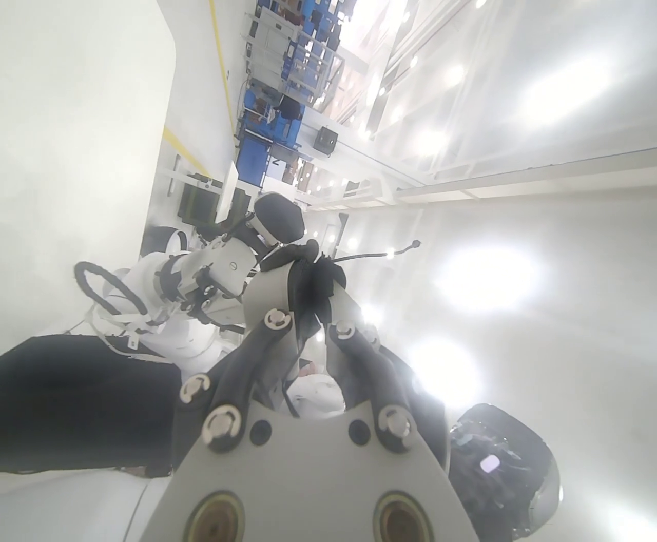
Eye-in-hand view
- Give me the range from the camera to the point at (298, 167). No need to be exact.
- roughly 657 cm
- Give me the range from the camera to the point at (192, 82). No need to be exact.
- roughly 238 cm
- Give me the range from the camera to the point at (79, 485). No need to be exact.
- roughly 28 cm
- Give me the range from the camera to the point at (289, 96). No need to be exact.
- roughly 482 cm
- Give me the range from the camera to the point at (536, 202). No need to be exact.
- roughly 347 cm
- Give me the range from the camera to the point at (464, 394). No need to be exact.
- roughly 395 cm
